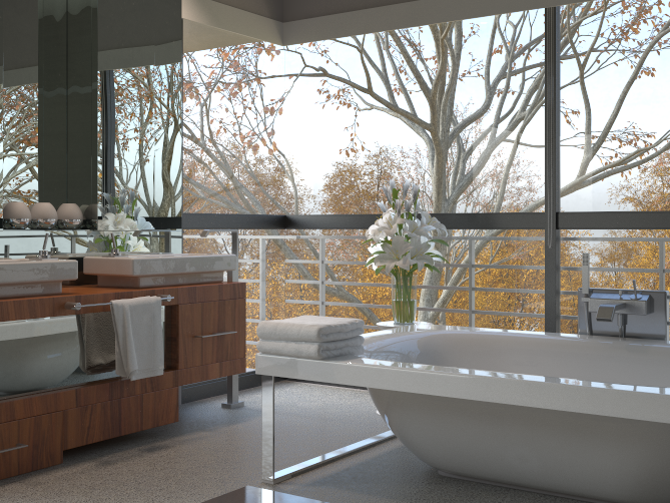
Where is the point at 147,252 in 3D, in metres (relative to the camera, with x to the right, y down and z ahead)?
(-1.01, 0.00, 4.78)

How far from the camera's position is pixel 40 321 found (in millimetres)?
3716

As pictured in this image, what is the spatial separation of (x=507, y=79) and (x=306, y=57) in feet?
34.9

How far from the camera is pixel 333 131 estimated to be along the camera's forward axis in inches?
319

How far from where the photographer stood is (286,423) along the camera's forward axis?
456cm

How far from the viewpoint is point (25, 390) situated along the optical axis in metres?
3.66

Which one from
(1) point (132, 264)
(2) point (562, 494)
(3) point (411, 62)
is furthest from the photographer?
(3) point (411, 62)

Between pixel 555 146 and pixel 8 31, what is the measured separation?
2856mm

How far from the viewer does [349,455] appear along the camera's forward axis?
3.92 m

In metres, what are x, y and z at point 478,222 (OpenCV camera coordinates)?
(0.81, -0.16, 5.04)

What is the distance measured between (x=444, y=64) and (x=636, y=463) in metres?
13.2

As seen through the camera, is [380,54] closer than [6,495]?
No

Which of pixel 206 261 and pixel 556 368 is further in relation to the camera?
pixel 206 261

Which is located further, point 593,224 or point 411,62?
point 411,62

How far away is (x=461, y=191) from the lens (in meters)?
18.4

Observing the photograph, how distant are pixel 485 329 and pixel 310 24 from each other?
2392 millimetres

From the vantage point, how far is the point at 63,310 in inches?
148

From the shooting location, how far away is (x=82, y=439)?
3.85 meters

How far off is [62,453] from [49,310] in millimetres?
613

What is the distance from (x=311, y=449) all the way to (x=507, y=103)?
3.82 meters

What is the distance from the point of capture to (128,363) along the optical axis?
3.91 m

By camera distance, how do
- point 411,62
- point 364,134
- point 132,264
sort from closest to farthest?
point 132,264, point 364,134, point 411,62

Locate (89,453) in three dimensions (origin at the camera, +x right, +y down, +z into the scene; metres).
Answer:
(-1.08, 0.89, 3.95)
